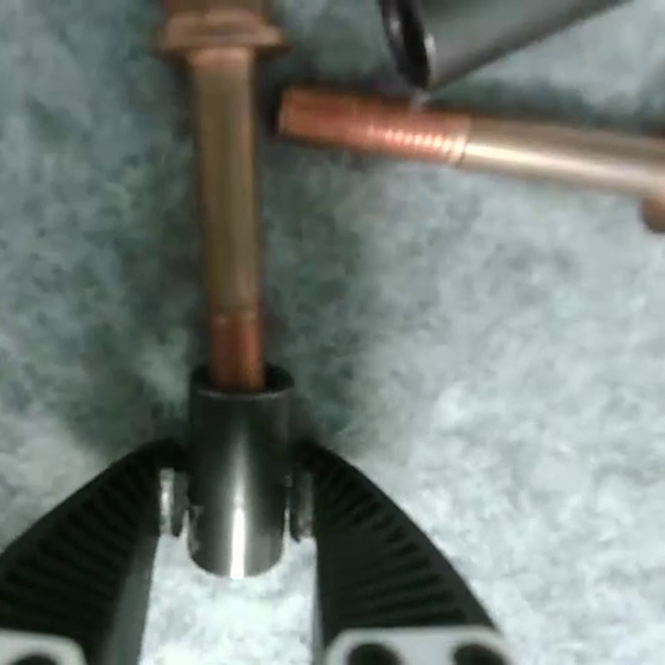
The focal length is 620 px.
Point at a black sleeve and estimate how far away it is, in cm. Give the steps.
Pixel: (240, 417)
Endpoints: (189, 471), (291, 471)
Span in pixels = 291 - 189 = 102 px
Actual span: about 1.8 cm
Depth = focal length * actual span / span in pixels = 620 * 1.8 / 102 = 10.9 cm
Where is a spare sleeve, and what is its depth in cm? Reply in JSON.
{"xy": [477, 28], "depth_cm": 8.9}
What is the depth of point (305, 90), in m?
0.103
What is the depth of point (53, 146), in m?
0.113
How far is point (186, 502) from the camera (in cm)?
11.4
